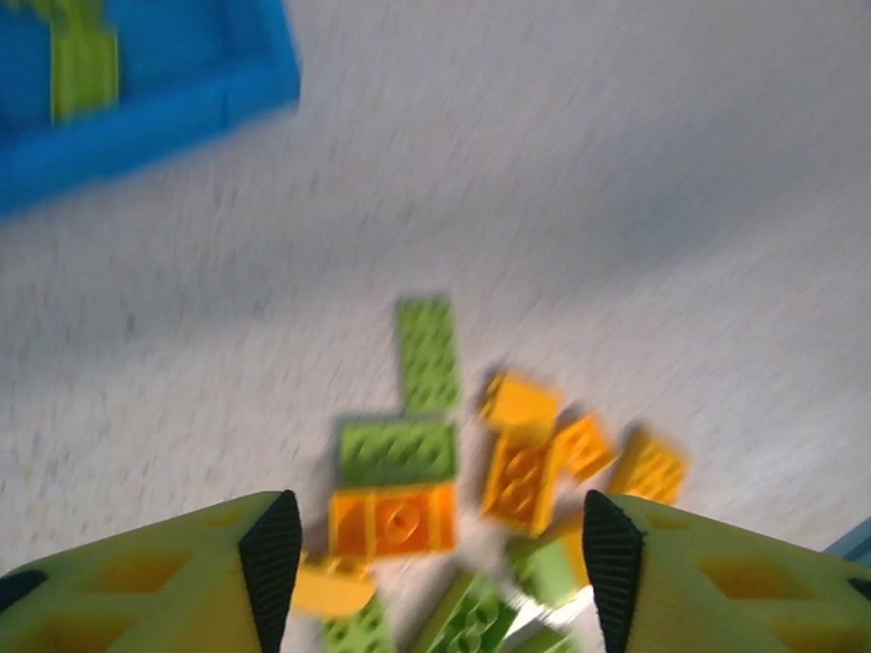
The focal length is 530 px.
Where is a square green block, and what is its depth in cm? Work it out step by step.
Position in the image: (400, 452)
Edges: (341, 454), (456, 450)
Span in pixels = sqrt((456 - 341)^2 + (454 - 450)^2) = 115 px
Actual span ≈ 6.4 cm
Depth = focal length * actual span / span in pixels = 530 * 6.4 / 115 = 29.5 cm
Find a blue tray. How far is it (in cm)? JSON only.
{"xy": [192, 46], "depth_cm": 31.5}
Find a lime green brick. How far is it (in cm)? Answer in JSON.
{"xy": [86, 82], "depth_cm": 28.4}
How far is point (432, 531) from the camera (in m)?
0.253
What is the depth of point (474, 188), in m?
0.348
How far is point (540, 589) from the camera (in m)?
0.269
